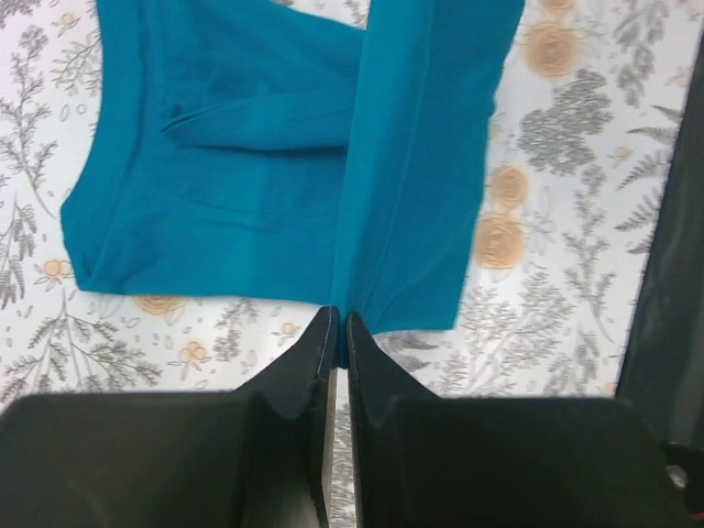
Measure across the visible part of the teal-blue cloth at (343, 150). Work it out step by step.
Physical span ≈ 26.8 cm
Edges: (100, 115), (484, 171)
Span in the image = sqrt((484 - 100)^2 + (171 - 115)^2) = 388 px
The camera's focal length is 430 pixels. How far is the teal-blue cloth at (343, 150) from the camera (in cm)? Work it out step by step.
Distance from the camera = focal length * physical span / span in the image = 430 * 26.8 / 388 = 29.7 cm
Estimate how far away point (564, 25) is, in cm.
31.3
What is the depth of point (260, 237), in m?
0.295
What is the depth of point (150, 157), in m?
0.290
